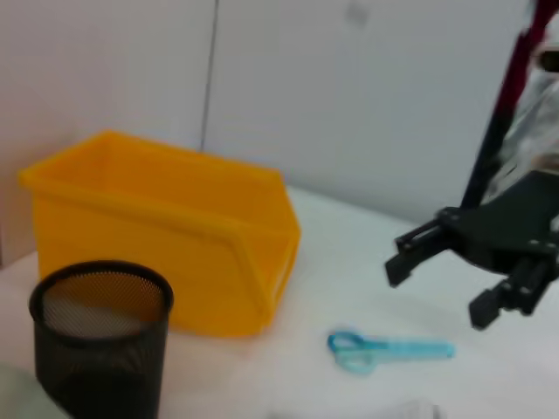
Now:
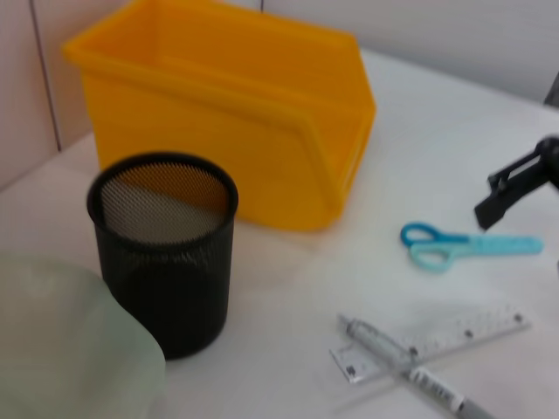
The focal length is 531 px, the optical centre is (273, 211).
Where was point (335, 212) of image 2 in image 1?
[265, 318]
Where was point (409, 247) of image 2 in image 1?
[335, 353]
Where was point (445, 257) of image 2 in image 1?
[368, 361]
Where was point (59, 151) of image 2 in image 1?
[2, 268]
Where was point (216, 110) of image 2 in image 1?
[155, 225]
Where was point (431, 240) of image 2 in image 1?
[355, 345]
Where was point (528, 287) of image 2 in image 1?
[444, 387]
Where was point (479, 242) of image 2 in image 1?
[397, 346]
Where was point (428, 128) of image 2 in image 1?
[350, 248]
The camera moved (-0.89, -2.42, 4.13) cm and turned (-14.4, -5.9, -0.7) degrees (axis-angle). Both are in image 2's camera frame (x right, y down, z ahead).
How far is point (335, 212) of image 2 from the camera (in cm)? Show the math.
In image 1: (265, 318)
Lens distortion: small
With the camera's turn undone = (265, 318) rotated by (14.4, 5.9, 0.7) degrees = (319, 183)
Shift in y = 183 - 212 = -29 px
Pixels from centre = 183 - 211 = -28 px
Depth = (focal length * move down - pixels from centre * move ahead) / shift = (531 * (-2.42) - (-28) * 4.13) / (-29) = (-1285.02 - (-115.64)) / (-29) = -1169.38 / (-29) = 40.3 cm
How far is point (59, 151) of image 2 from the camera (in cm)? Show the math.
In image 1: (2, 268)
Lens distortion: small
With the camera's turn undone = (2, 268) rotated by (14.4, 5.9, 0.7) degrees = (67, 131)
Shift in y = 131 - 151 = -20 px
Pixels from centre = 131 - 211 = -80 px
Depth = (focal length * move down - pixels from centre * move ahead) / shift = (531 * (-2.42) - (-80) * 4.13) / (-20) = (-1285.02 - (-330.4)) / (-20) = -954.62 / (-20) = 47.7 cm
